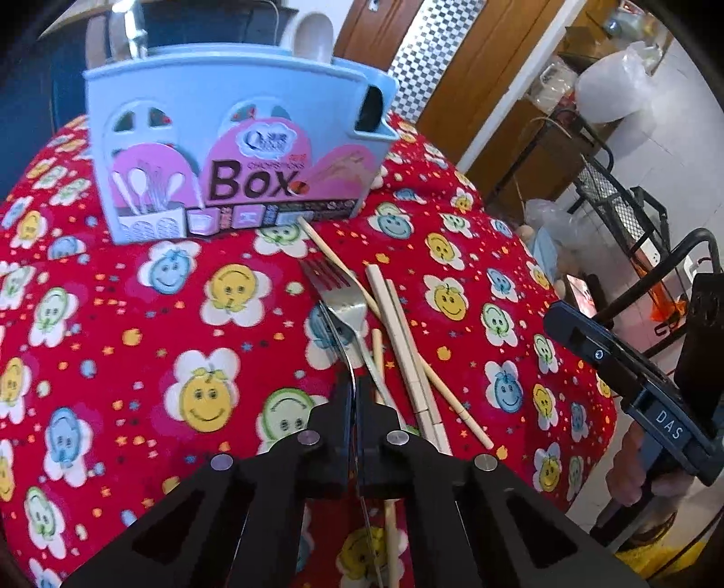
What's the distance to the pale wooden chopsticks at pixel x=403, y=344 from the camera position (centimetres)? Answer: about 14.6 cm
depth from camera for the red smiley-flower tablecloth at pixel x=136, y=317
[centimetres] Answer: about 11.1 cm
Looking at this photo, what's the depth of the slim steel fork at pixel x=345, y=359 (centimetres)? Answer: about 13.6 cm
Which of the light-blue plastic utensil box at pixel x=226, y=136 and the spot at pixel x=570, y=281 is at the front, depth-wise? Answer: the light-blue plastic utensil box at pixel x=226, y=136
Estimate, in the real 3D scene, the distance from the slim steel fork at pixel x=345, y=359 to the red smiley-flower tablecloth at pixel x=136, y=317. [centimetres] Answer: about 11.2 cm
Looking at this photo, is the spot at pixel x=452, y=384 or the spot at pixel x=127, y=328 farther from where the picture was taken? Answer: the spot at pixel x=452, y=384
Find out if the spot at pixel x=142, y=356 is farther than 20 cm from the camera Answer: nope
